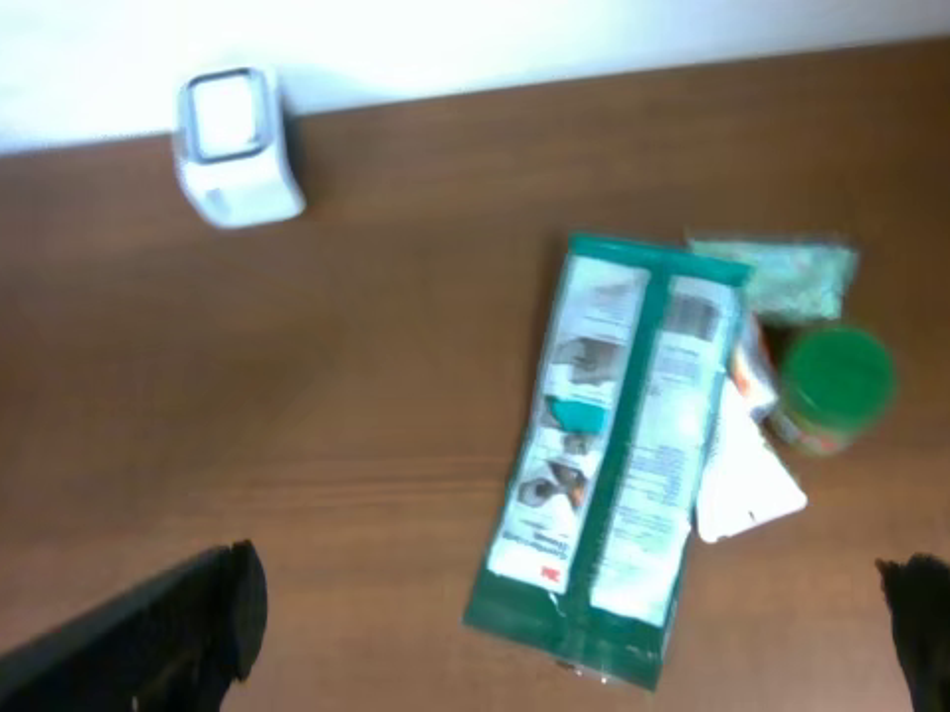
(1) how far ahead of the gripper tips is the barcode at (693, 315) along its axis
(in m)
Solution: 0.359 metres
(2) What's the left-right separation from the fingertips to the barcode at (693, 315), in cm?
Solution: right: 9.1 centimetres
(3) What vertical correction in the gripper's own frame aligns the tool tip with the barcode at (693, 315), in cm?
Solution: down: 9.5 centimetres
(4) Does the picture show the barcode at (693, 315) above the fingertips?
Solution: yes
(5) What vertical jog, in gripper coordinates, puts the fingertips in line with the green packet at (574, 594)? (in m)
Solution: down: 0.260 metres
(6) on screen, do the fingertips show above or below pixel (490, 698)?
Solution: above
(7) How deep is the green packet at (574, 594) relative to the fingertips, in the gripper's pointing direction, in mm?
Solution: 259 millimetres
